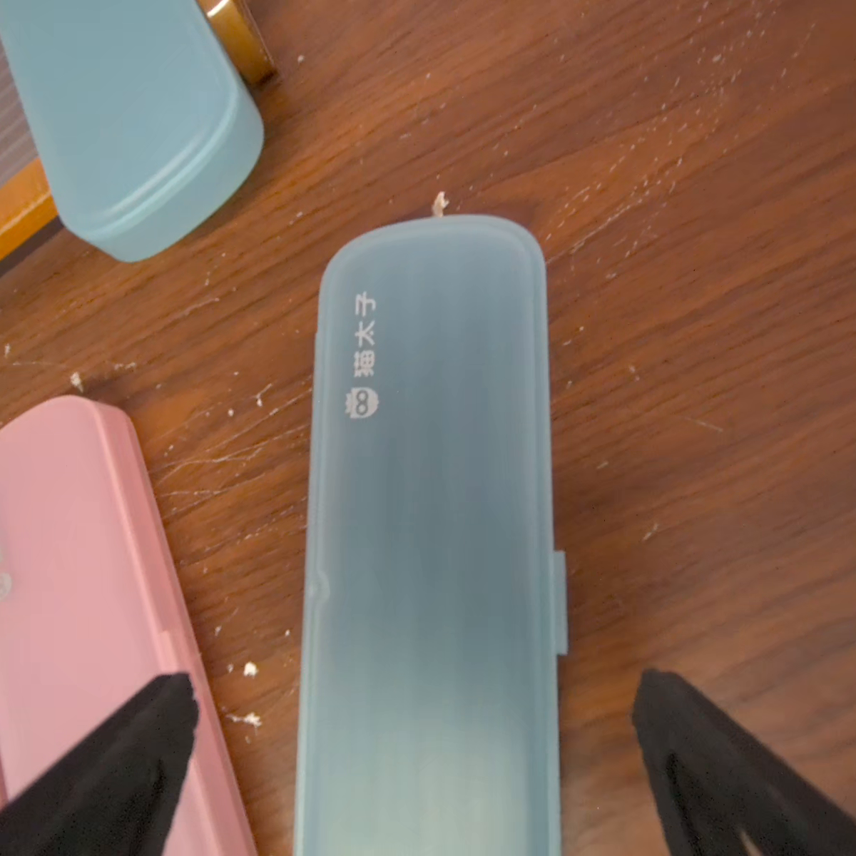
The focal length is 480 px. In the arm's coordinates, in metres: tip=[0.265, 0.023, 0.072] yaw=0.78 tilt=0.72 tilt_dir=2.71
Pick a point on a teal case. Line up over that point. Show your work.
Teal case: at (433, 610)
Spot straight below the gripper: (436, 658)
Error right in the picture ≈ -0.001 m
Error up in the picture ≈ 0.012 m
Picture right, in the arm's axes = (cos(yaw), sin(yaw)) = (cos(0.78), sin(0.78)) = (0.711, 0.703)
Picture up, in the arm's axes = (-sin(yaw), cos(yaw)) = (-0.703, 0.711)
Move = error right · picture right + error up · picture up = -0.001 · (0.711, 0.703) + 0.012 · (-0.703, 0.711) = (-0.009, 0.008) m
Target = tip + move = (0.265, 0.023) + (-0.009, 0.008) = (0.256, 0.031) m
Distance to move = √((-0.009)² + 0.008²) = 0.012 m
Already lined up (within 0.02 m)? 0.012 < 0.02, so yes
